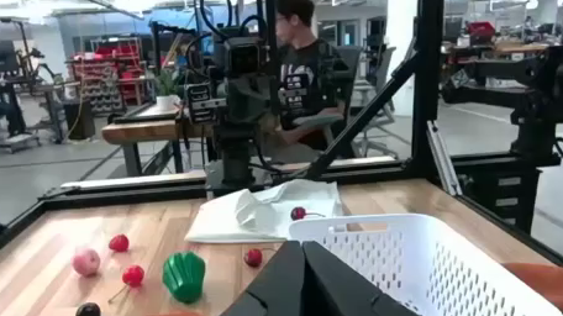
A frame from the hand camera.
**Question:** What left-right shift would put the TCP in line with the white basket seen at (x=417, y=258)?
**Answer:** Right 136 mm

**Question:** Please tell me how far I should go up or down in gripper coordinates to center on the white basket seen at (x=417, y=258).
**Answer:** Down 143 mm

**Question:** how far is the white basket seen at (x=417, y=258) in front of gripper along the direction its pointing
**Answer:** About 257 mm

